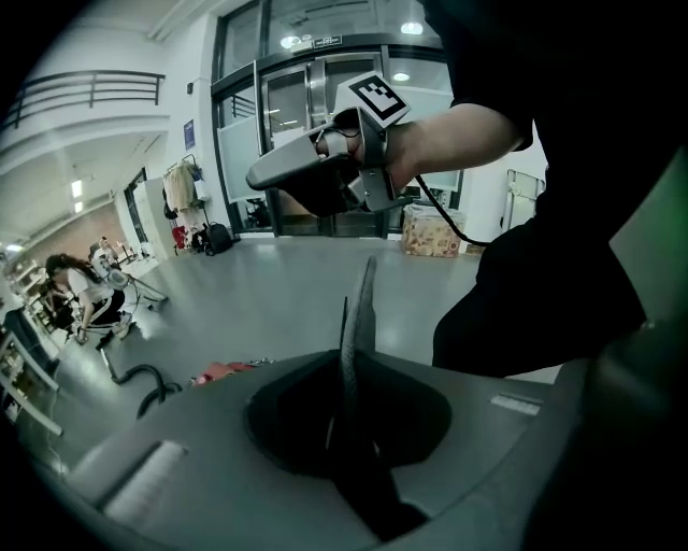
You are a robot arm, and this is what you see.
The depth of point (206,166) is 70 inches.
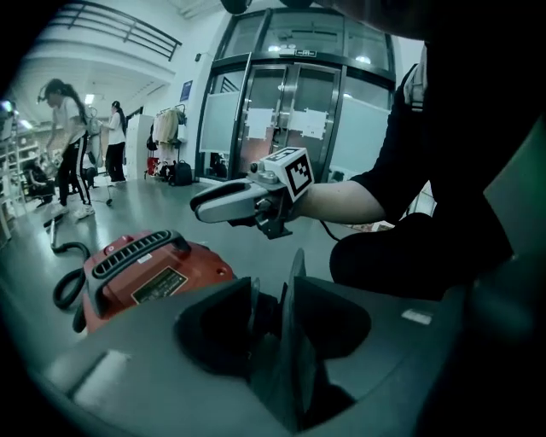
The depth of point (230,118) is 79 inches.
